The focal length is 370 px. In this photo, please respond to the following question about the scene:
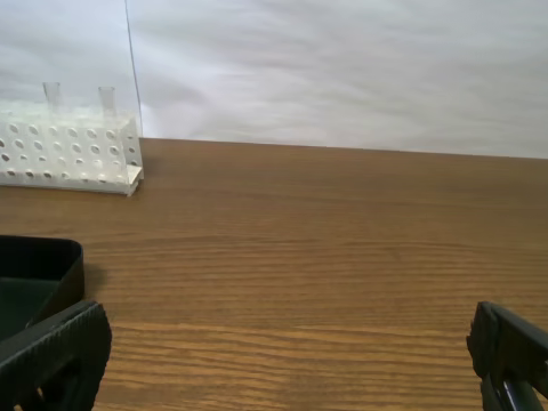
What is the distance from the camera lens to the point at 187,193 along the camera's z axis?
0.485m

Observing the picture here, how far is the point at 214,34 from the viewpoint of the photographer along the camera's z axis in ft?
1.783

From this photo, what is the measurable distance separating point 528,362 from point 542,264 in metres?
0.411

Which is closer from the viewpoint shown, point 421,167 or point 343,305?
point 343,305

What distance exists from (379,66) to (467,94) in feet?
0.508

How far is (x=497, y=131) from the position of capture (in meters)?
0.621

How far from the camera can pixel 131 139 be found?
1.516 feet

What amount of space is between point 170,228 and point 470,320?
1.034 feet

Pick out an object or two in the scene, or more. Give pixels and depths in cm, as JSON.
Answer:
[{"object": "white wall", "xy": [381, 69], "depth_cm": 56.7}]

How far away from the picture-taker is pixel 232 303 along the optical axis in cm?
32.9

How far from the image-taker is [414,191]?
20.44 inches

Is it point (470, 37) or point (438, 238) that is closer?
point (438, 238)

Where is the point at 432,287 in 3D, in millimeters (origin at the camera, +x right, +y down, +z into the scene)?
(155, 80, 358)

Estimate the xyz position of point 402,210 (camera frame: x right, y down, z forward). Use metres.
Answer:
(0.167, 0.007, 0.476)

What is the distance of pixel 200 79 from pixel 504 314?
1.856ft

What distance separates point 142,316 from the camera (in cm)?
31.1

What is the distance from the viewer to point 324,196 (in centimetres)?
49.4

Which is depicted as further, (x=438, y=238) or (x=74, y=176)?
(x=74, y=176)
